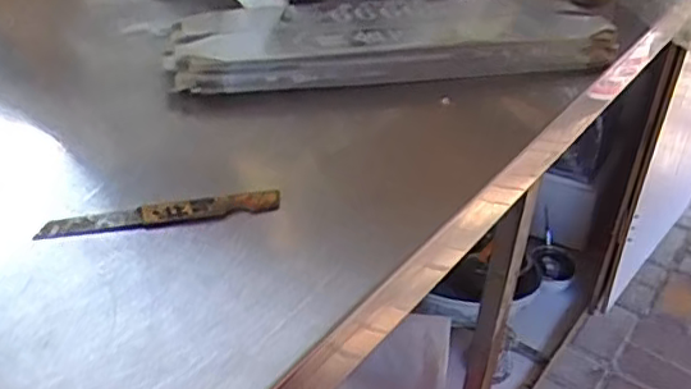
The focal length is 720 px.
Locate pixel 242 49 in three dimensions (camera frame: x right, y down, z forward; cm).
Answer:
(-5.9, -8.3, 41.1)

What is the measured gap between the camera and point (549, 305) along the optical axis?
1388mm

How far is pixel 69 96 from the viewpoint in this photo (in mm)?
592

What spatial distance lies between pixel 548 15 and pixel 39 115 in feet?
1.39

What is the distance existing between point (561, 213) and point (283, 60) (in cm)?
109.6

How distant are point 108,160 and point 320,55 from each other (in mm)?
268

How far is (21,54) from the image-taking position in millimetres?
610

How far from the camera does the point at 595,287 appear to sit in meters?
1.43

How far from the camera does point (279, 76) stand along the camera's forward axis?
412 mm

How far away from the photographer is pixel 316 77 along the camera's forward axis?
1.360ft

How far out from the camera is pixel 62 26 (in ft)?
1.89

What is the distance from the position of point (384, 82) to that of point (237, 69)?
89 millimetres

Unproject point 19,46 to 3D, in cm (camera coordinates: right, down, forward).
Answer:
(-27.6, -12.5, 60.7)

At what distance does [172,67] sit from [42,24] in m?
0.24

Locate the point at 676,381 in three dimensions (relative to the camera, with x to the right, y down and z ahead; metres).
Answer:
(0.642, 0.364, 1.392)

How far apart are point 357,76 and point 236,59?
72 mm

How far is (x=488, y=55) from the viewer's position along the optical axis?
0.44 m

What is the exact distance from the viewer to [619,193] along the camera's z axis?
1512 millimetres

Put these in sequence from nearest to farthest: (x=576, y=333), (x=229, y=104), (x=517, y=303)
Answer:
(x=229, y=104)
(x=517, y=303)
(x=576, y=333)

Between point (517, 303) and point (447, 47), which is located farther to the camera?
point (517, 303)

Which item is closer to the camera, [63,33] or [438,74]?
[438,74]

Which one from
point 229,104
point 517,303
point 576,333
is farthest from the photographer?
point 576,333
